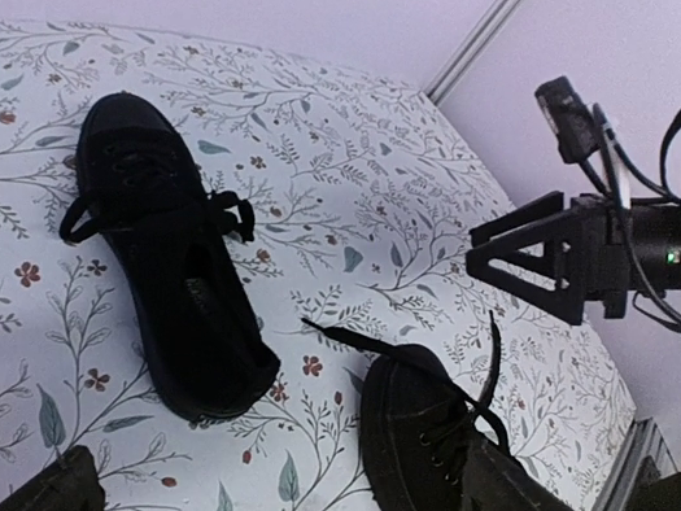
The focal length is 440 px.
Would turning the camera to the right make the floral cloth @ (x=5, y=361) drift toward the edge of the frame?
yes
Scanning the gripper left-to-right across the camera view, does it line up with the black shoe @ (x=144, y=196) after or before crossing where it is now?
before
